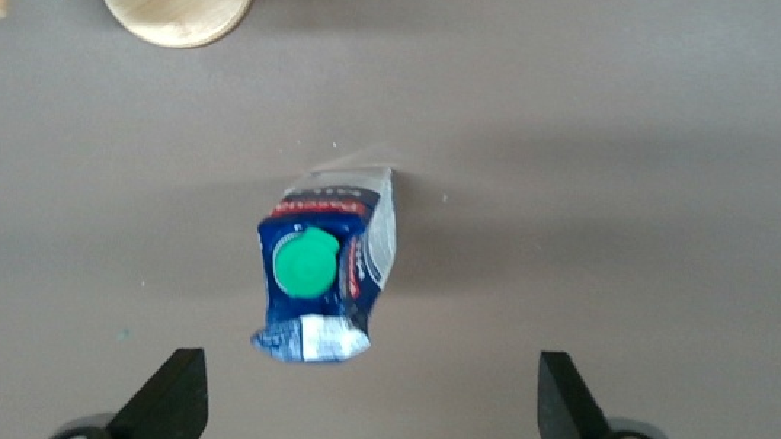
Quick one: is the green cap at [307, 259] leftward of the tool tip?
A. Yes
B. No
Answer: A.
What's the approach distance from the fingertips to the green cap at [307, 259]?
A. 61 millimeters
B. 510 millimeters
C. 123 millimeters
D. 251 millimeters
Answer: C.
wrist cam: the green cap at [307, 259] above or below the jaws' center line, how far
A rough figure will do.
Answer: 7 millimeters up
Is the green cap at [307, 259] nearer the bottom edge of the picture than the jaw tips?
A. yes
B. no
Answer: B.
